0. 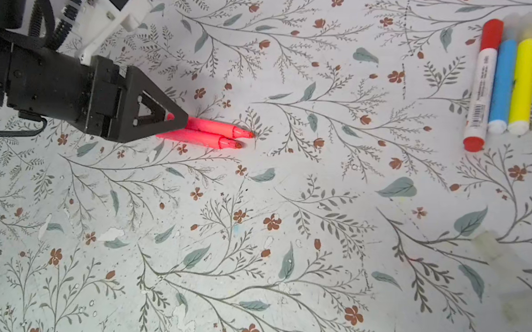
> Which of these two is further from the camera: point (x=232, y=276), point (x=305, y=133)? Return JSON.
{"answer": "point (x=305, y=133)"}
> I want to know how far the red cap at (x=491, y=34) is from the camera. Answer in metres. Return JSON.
{"answer_m": 0.333}
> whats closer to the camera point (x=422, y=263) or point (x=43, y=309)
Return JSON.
{"answer": "point (x=422, y=263)"}
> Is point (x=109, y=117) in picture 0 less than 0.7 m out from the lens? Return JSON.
{"answer": true}
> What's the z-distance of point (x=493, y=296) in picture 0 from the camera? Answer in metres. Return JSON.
{"answer_m": 0.241}
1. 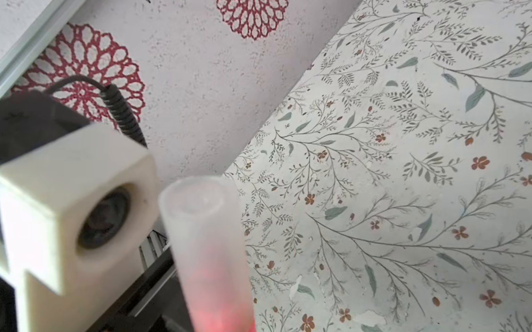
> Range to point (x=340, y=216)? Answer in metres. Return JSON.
{"answer_m": 0.412}
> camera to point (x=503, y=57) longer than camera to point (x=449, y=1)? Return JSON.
{"answer": false}
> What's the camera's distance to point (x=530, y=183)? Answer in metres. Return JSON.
{"answer_m": 0.304}
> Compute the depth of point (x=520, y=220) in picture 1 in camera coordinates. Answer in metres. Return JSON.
{"answer_m": 0.291}
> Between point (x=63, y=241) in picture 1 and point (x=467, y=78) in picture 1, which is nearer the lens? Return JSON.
{"answer": "point (x=63, y=241) in picture 1"}
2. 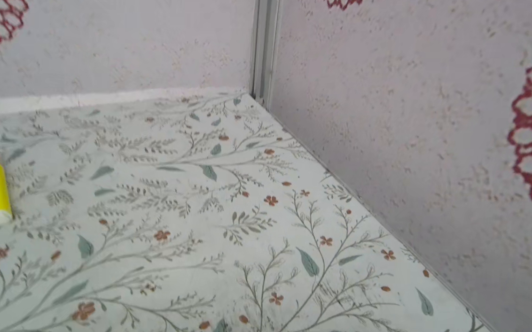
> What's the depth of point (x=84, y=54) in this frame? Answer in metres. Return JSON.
{"answer_m": 0.528}
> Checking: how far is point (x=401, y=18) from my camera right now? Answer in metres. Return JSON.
{"answer_m": 0.368}
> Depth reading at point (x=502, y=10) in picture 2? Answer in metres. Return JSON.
{"answer_m": 0.278}
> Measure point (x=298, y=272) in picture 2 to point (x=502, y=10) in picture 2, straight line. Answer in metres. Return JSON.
{"answer_m": 0.274}
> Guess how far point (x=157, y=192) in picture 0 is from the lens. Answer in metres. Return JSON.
{"answer_m": 0.357}
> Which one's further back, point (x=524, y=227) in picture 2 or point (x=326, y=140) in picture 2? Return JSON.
{"answer": "point (x=326, y=140) in picture 2"}
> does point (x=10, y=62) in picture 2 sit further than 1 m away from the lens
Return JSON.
{"answer": false}
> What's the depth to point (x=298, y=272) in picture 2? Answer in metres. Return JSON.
{"answer_m": 0.288}
